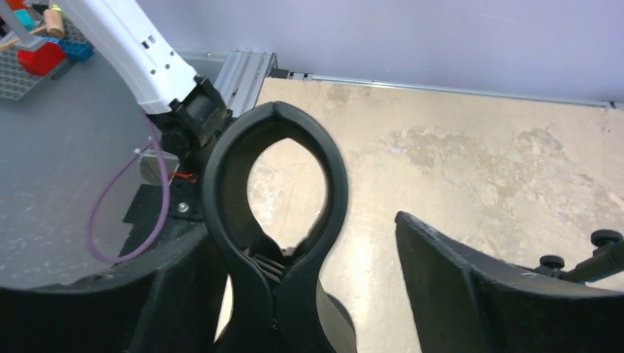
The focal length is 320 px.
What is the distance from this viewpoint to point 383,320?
0.386m

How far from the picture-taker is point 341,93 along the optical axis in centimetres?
61.1

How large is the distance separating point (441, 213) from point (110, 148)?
21.05 inches

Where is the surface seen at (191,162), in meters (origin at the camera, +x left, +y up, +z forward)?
(0.184, 0.026, 0.465)

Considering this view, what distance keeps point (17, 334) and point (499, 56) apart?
0.717m

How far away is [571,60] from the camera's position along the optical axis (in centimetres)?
58.3

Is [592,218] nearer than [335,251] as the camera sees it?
No

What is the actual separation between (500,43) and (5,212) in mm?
843

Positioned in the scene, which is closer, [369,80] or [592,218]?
[592,218]

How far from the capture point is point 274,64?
67.3cm

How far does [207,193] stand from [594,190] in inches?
23.95

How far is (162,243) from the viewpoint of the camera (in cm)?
43.4

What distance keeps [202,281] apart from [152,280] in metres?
0.027

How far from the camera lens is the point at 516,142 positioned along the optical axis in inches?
21.39

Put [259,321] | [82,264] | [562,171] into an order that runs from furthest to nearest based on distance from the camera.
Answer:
1. [562,171]
2. [82,264]
3. [259,321]

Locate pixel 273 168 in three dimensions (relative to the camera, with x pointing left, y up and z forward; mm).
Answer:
(71, 19, 511)

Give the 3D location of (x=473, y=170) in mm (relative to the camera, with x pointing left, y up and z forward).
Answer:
(-250, 17, 511)

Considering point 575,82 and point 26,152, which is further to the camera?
point 575,82

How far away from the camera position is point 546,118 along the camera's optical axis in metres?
0.577

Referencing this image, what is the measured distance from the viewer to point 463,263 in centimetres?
8.6

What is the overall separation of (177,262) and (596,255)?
34.0 centimetres

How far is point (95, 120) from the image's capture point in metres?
0.558

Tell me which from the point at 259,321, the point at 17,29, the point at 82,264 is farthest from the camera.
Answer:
the point at 17,29
